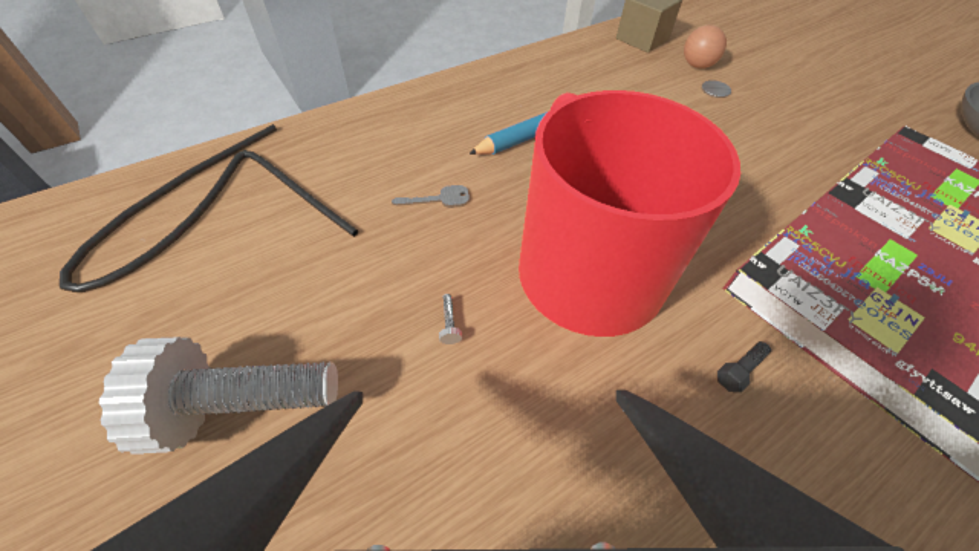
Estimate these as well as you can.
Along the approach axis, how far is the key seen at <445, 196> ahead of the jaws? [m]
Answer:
0.15 meters.
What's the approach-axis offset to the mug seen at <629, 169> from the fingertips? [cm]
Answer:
10 centimeters.
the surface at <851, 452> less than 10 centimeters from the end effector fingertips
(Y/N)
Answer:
N.
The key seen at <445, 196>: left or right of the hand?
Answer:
Left.
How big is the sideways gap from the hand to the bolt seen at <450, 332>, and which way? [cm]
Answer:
Left by 2 centimeters.
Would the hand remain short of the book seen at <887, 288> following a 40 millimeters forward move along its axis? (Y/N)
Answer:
Y.
